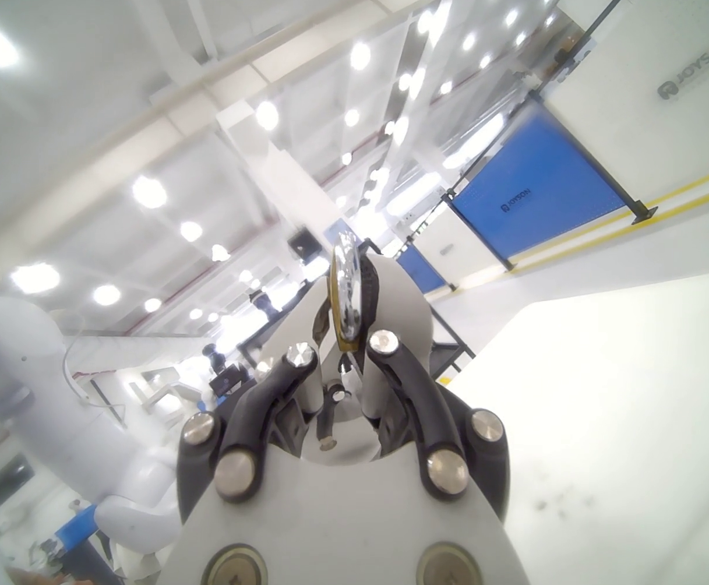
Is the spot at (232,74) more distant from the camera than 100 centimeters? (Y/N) Y
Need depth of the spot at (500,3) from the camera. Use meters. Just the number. 3.377
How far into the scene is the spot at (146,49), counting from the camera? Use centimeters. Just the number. 190.8
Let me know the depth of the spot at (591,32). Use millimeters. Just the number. 1298
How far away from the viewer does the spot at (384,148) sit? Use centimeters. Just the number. 502.8
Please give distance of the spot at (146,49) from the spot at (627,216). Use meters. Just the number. 3.761
